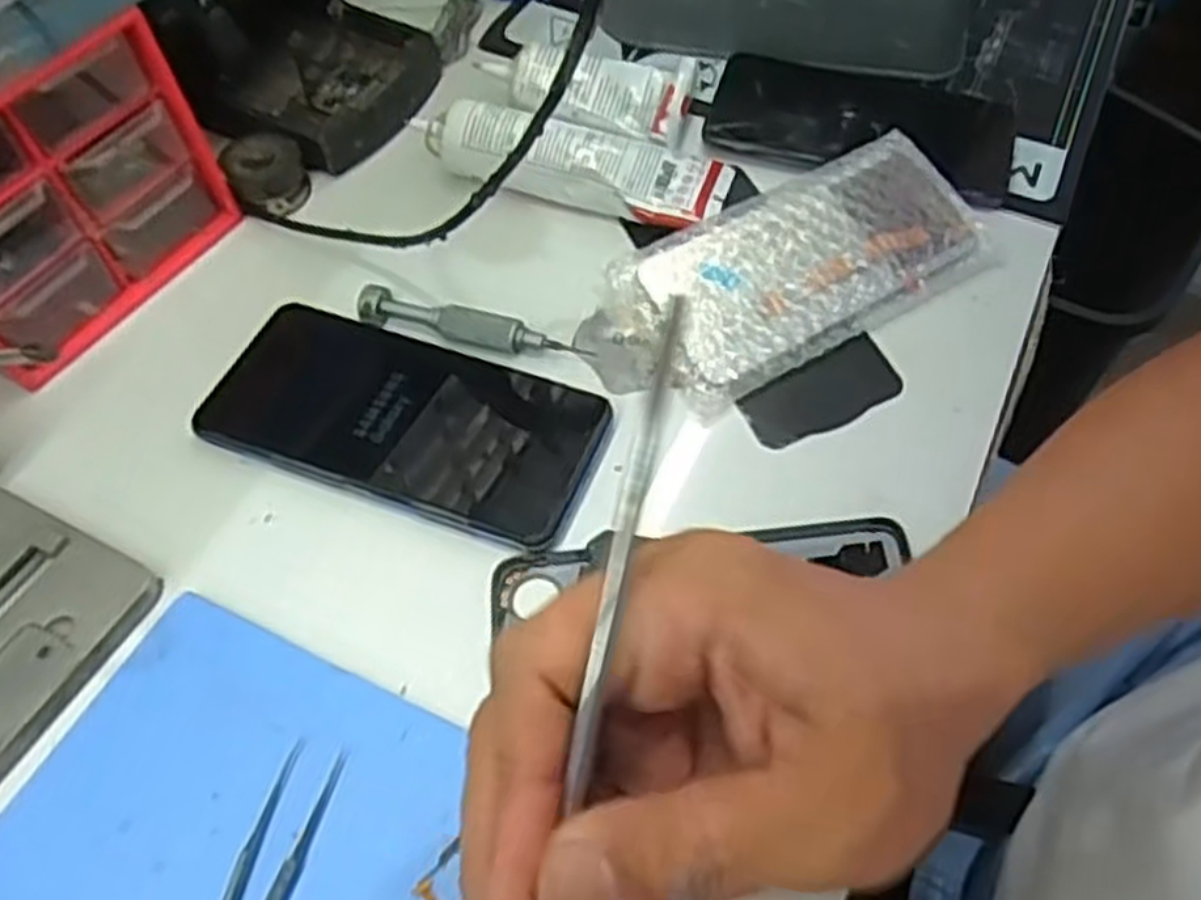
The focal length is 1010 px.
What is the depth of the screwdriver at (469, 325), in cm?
45.2
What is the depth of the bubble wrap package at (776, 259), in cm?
47.3
